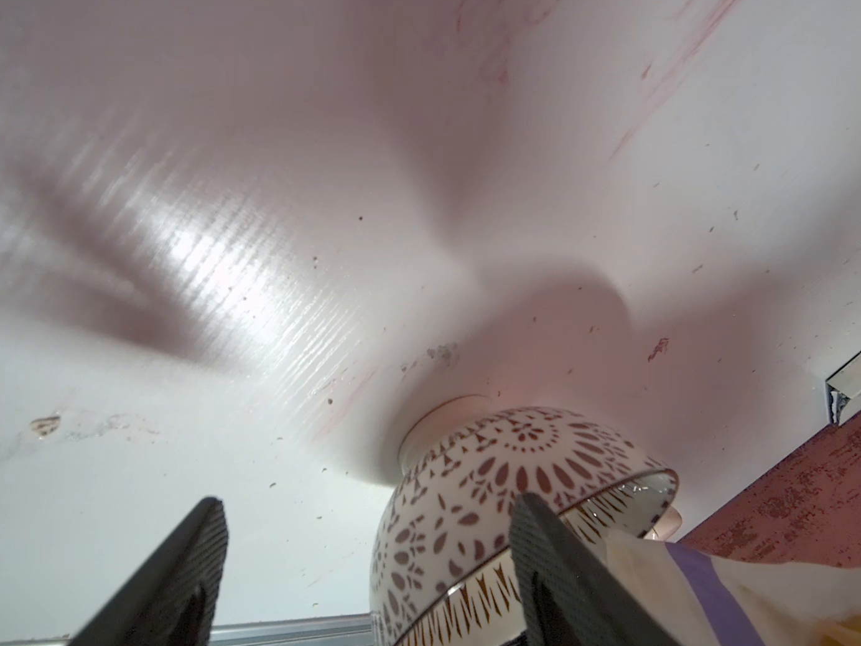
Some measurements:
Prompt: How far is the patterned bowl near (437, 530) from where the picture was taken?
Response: I'd say 11.6 centimetres.

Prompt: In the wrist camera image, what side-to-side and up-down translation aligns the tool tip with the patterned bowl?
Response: Roughly 1.9 centimetres to the right and 2.2 centimetres down.

